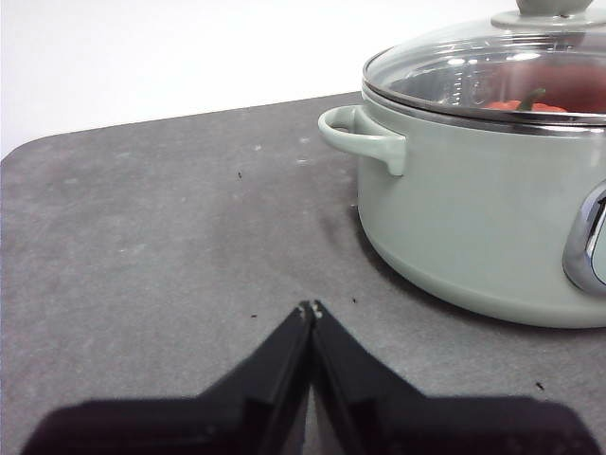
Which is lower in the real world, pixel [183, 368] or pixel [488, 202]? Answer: It's pixel [183, 368].
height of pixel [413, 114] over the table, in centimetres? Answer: Its height is 13.4 cm.
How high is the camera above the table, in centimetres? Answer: It's 21.3 cm up.
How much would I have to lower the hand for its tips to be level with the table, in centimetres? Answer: The drop is 12.0 cm.
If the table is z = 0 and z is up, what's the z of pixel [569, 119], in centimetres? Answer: Its height is 14.0 cm.
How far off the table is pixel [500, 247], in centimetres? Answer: Its height is 7.1 cm.
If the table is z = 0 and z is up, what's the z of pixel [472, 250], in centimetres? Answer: It's 6.5 cm up.
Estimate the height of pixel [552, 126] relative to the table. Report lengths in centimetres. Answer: It's 13.8 cm up.
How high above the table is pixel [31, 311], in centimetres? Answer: It's 0.0 cm up.
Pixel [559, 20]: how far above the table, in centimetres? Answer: Its height is 16.9 cm.
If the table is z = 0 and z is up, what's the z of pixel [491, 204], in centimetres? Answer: Its height is 9.5 cm.
